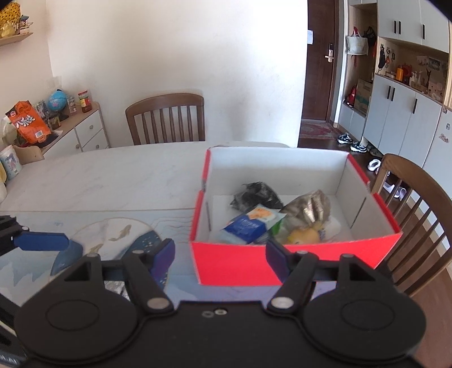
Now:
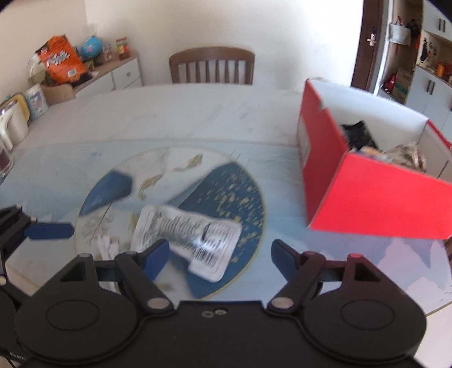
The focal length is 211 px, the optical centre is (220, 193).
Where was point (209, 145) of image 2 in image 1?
[137, 215]
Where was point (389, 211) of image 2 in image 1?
[263, 270]
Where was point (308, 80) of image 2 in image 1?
[210, 148]
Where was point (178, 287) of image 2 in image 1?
hidden
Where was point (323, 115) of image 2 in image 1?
[199, 196]
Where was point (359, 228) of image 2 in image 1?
[244, 282]
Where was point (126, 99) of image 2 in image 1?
[82, 166]
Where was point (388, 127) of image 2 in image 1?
[301, 172]
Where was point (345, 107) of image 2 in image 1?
[250, 165]
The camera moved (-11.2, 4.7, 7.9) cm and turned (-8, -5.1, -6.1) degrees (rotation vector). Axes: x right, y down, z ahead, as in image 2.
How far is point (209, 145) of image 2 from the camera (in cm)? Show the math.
In image 1: (137, 215)
Lens distortion: too large to triangulate
Estimated depth ≈ 32.9 cm
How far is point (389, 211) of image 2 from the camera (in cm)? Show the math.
In image 1: (263, 270)
Lens distortion: too large to triangulate
Estimated depth ≈ 16.8 cm
